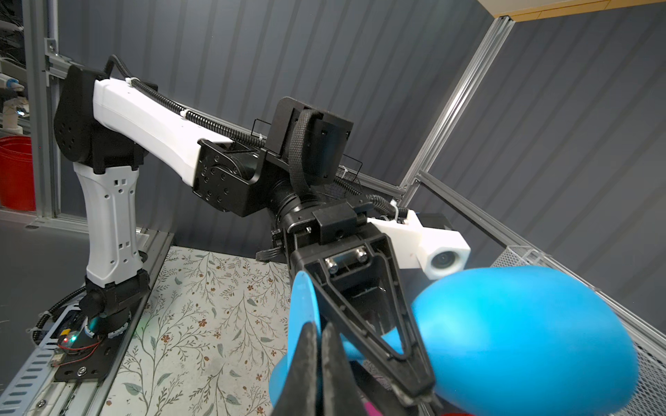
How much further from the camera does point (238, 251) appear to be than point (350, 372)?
0.778 m

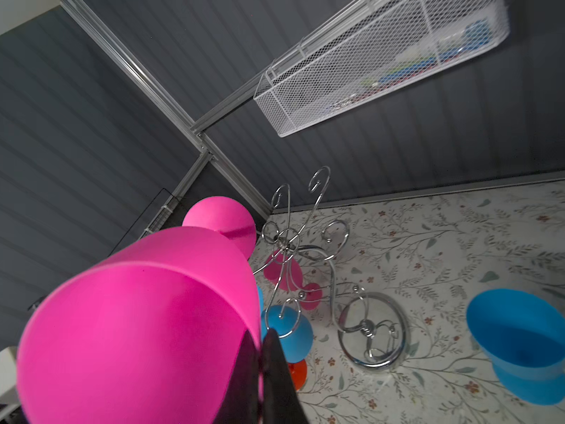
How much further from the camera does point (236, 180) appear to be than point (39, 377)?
0.914 m

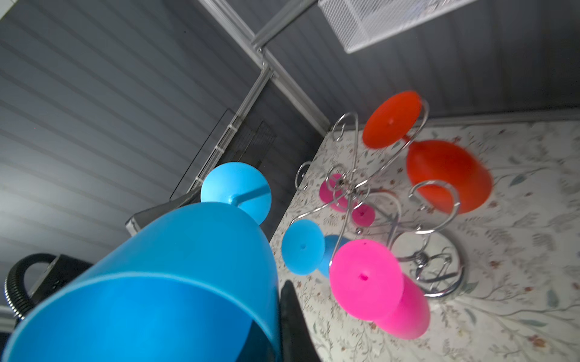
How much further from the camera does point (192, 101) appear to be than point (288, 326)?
0.627 m

